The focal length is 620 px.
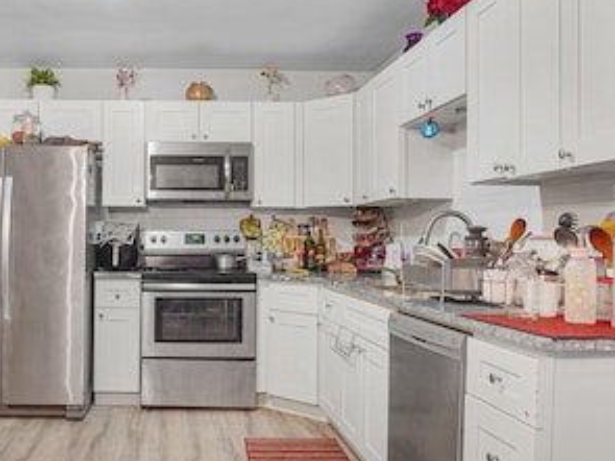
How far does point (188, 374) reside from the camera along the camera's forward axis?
3.85 metres

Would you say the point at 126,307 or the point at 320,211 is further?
the point at 320,211

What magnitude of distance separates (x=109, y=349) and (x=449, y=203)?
2238mm

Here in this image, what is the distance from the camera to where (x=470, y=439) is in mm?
2058

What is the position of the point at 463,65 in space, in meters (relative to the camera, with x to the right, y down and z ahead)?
(0.64, -0.70, 2.86)

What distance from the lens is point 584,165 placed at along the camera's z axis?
217 centimetres

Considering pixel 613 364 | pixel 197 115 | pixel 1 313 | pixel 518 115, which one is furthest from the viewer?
pixel 197 115

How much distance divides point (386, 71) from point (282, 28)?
68cm

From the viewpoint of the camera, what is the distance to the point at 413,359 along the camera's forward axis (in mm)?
2419

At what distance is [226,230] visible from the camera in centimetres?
451

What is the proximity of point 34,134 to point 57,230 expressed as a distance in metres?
0.73

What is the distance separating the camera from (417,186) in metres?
3.62

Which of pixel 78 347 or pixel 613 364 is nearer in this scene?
pixel 613 364

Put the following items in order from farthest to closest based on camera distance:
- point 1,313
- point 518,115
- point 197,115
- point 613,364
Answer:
1. point 197,115
2. point 1,313
3. point 518,115
4. point 613,364

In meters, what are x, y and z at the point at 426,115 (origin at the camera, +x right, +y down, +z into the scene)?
(0.56, -0.57, 3.30)

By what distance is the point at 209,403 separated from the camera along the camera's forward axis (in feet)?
12.7

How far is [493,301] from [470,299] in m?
0.14

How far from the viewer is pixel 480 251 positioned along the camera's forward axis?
9.16 feet

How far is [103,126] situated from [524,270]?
2877 millimetres

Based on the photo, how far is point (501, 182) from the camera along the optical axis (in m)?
2.68

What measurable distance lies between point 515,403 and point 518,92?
1.16 meters

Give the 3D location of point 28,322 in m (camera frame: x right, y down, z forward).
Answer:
(-1.70, 0.56, 3.50)
